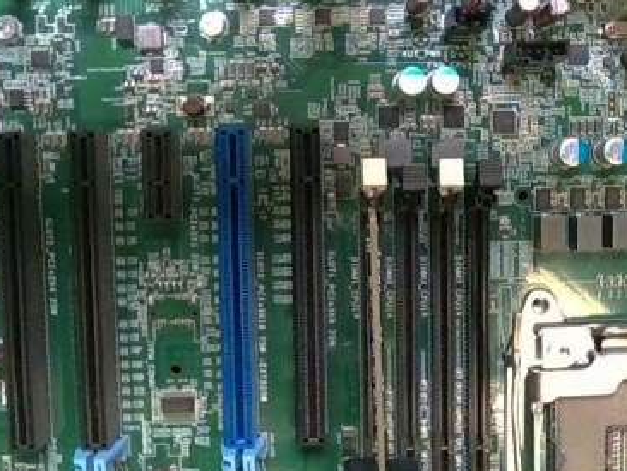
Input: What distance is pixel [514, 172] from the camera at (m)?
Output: 0.195m.
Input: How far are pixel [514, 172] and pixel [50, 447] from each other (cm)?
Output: 15.9cm.
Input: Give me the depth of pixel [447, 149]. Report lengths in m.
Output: 0.194m.
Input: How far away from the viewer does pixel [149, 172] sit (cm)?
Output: 19.1cm.
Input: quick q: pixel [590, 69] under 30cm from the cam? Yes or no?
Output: Yes.
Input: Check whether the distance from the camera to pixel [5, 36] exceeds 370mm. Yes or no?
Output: No.
